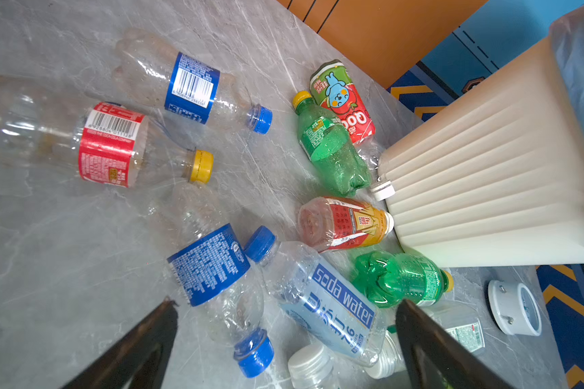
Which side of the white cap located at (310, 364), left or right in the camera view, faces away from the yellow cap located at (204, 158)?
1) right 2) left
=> 1)
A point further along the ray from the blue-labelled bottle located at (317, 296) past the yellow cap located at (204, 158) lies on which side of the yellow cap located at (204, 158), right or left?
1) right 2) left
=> 2)
